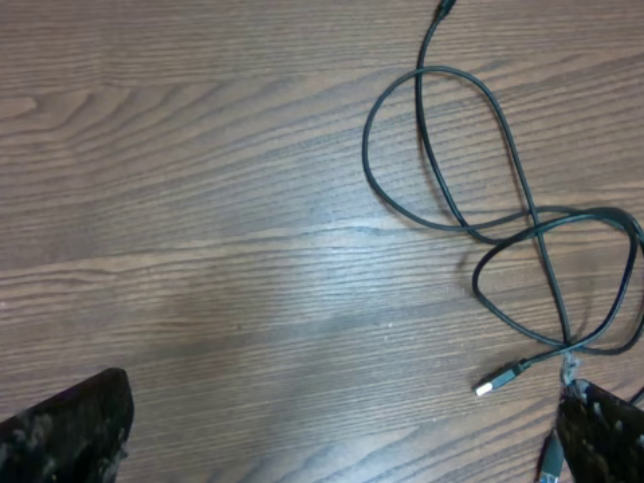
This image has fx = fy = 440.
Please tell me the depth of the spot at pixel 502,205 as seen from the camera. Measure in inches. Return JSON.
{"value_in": 13.7}
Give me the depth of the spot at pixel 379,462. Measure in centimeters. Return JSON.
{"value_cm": 32.2}
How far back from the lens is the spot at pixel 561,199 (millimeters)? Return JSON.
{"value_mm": 353}
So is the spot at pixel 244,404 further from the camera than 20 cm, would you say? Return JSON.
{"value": true}
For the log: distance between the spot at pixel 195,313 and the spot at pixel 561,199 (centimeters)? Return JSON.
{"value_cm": 30.7}
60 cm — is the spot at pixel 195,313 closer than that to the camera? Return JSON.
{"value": true}
